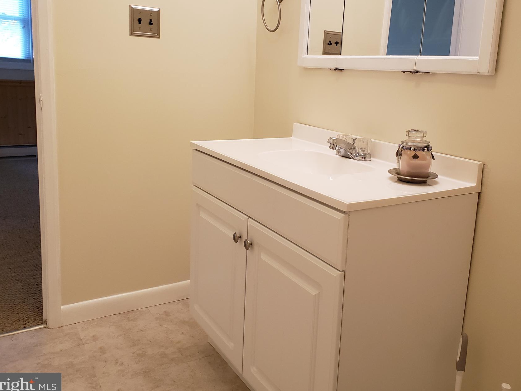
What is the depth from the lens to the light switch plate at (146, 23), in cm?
199.6
